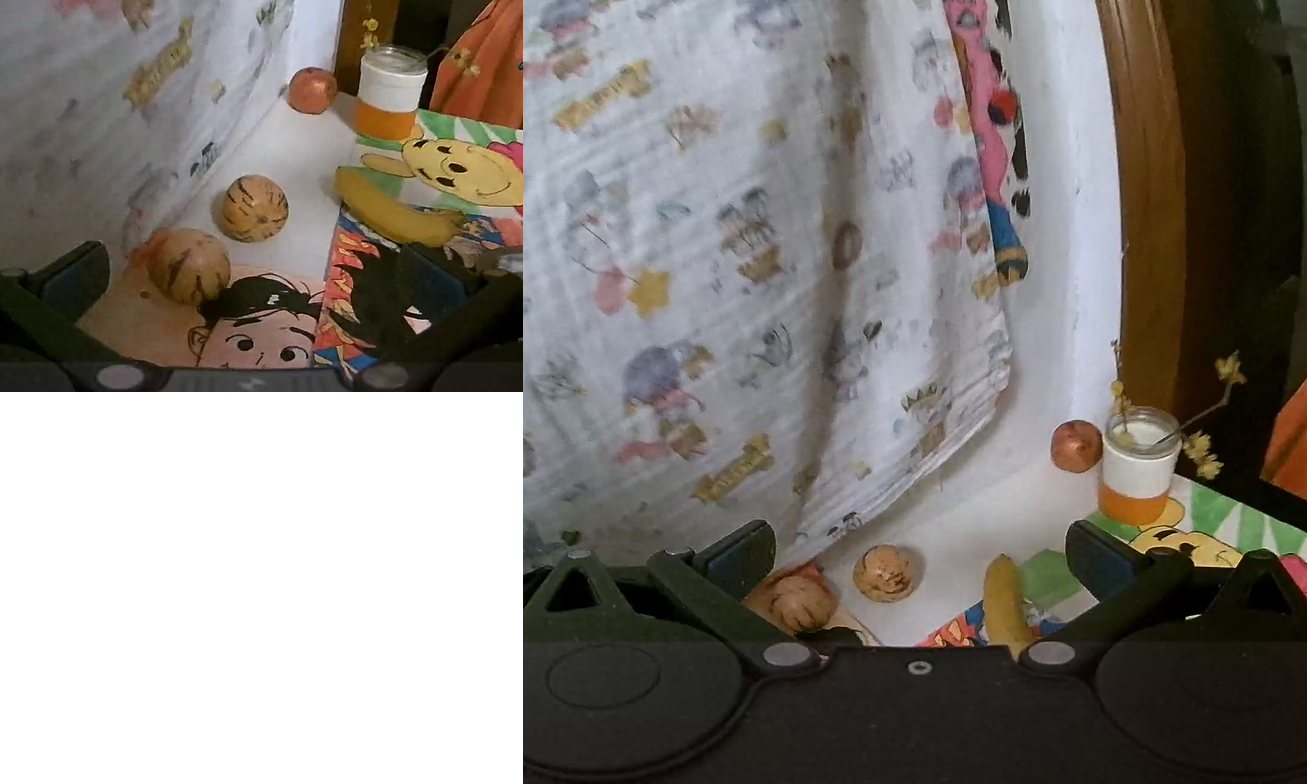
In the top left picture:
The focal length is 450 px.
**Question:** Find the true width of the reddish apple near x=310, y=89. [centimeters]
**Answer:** 6.4 cm

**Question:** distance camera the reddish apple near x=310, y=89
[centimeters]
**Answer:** 58.0 cm

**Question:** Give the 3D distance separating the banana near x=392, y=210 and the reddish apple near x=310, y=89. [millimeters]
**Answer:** 247 mm

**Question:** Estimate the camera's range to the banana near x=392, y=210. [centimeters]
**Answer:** 37.1 cm

